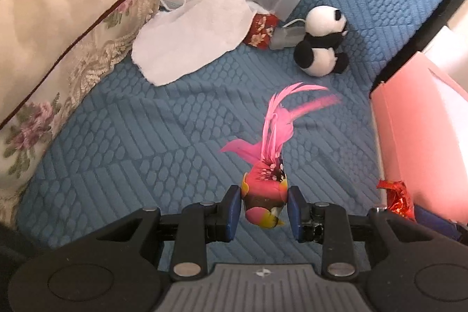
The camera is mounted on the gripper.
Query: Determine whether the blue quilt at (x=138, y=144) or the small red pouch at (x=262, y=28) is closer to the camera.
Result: the blue quilt
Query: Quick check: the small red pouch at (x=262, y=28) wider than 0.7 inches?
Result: yes
